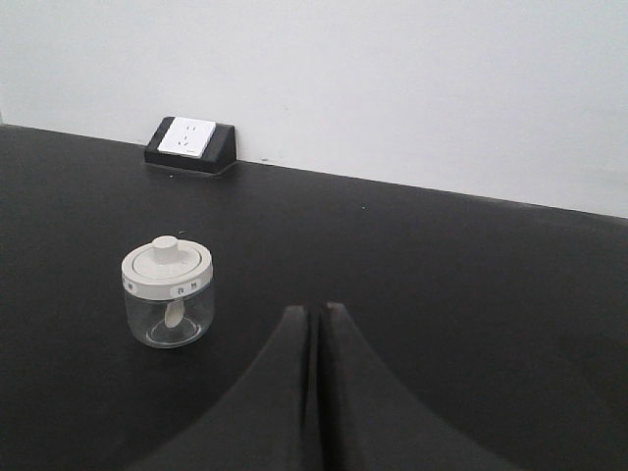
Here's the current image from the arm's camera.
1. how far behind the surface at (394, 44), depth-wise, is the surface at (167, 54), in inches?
4.8in
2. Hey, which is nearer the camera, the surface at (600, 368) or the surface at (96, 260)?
the surface at (600, 368)
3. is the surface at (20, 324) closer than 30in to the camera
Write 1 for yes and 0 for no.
1
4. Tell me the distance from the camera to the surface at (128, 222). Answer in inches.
27.0in
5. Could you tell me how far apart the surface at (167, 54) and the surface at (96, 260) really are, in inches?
18.4in
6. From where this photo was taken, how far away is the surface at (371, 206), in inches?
30.3in
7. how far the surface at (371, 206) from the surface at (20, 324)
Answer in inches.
19.6in
